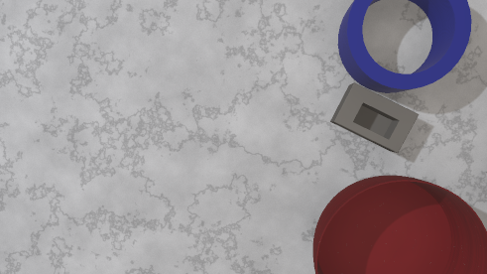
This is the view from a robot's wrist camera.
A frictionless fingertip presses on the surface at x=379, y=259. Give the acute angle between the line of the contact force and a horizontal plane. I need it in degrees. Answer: 90
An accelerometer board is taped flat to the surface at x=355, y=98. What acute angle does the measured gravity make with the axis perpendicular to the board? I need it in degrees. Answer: 0
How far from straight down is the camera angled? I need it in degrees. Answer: 4
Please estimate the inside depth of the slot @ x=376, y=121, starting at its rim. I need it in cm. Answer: 2
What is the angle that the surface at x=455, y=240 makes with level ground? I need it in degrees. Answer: 78
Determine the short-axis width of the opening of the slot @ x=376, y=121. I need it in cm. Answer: 2
